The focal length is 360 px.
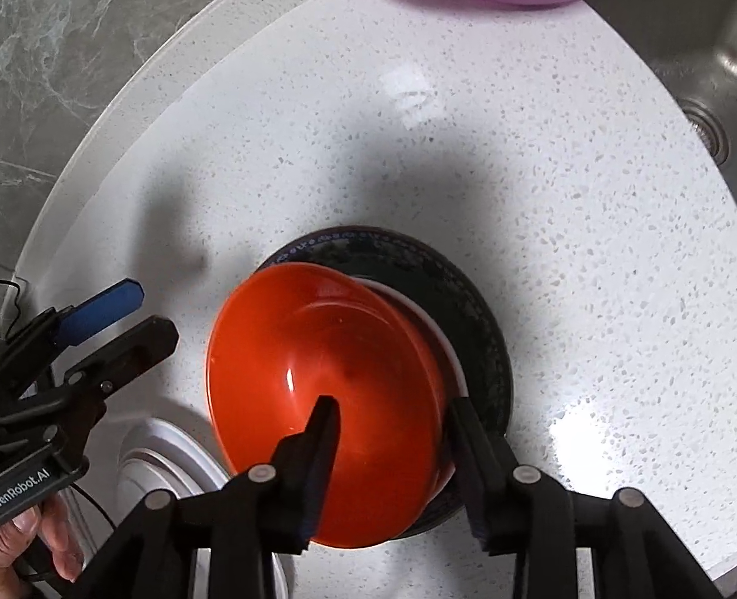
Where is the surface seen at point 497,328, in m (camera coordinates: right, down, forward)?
(0.049, 0.011, 0.132)

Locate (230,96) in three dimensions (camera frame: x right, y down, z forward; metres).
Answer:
(-0.128, -0.185, 0.276)

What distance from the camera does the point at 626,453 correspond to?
0.142 m

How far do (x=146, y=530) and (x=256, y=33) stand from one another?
15.36 inches

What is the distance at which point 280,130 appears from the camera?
0.246 meters

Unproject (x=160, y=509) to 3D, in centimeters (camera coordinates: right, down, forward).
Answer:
(-4.8, 4.6, 6.2)

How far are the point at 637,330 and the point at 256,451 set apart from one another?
201 mm

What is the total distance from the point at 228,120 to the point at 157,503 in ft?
0.981

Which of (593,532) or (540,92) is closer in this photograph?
(593,532)

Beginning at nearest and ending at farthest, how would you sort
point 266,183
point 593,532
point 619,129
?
point 593,532 < point 619,129 < point 266,183

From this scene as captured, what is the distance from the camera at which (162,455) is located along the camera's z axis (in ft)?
0.766

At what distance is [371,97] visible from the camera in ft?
0.724

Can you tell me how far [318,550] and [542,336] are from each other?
7.81 inches

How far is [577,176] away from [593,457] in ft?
0.502

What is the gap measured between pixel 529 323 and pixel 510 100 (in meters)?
0.136

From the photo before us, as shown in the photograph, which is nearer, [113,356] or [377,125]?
[113,356]

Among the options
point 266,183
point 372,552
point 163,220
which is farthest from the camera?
point 163,220

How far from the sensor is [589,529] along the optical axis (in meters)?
0.056

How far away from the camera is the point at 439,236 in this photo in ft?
0.637

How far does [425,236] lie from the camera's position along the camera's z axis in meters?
0.197

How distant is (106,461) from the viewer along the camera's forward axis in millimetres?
311

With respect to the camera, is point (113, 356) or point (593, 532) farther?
point (113, 356)

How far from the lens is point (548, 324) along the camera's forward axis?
16.7 cm
